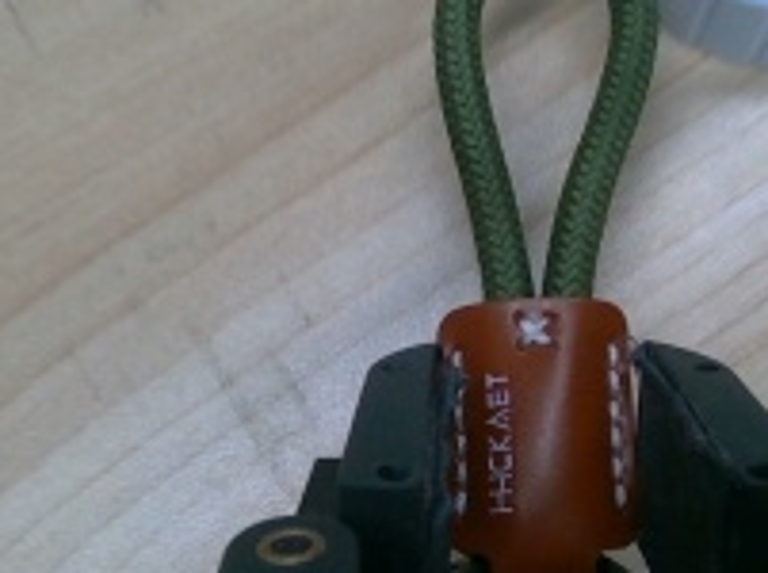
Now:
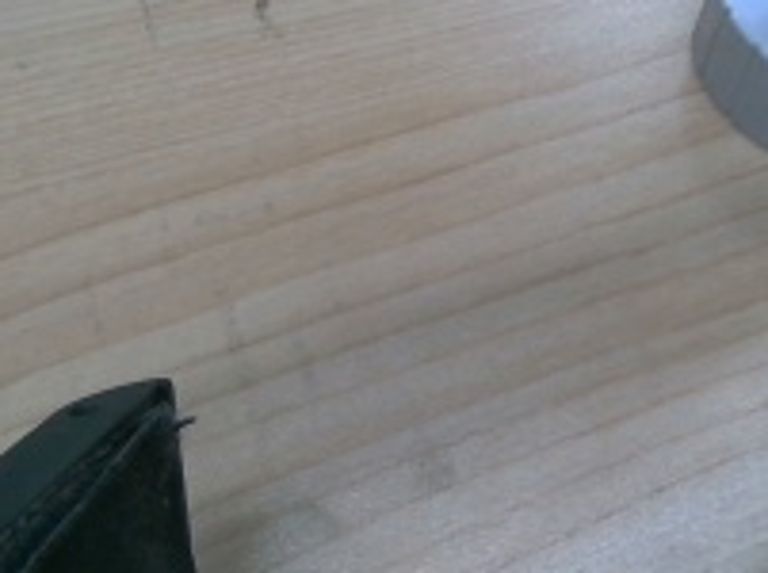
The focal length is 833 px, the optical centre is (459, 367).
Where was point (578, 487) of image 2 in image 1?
hidden
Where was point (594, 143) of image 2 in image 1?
[515, 74]
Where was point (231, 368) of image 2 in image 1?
[228, 405]
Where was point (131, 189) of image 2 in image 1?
[74, 235]
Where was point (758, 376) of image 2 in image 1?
[704, 307]
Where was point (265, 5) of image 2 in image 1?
out of view
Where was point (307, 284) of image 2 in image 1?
[273, 303]
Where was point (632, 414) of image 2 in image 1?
hidden
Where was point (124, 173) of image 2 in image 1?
[61, 219]
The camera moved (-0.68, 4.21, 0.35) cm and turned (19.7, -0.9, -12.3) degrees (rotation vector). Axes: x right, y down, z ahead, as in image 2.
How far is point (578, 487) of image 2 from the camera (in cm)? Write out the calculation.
Same point in image 1: hidden, so can't triangulate
Depth by eye ~ 11.3 cm
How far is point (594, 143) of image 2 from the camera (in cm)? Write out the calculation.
Same point in image 1: (515, 74)
Lens distortion: small
Without the rotation = (515, 74) rotated by (-19.7, 0.9, 12.3) degrees = (553, 388)
Parallax in y = 388 - 143 = 245 px
Pixels from centre = 388 - 367 = 21 px
Depth = (focal length * move down - pixels from centre * move ahead) / parallax = (833 * 4.21 - 21 * 0.35) / 245 = (3506.93 - 7.35) / 245 = 3499.58 / 245 = 14.3 cm
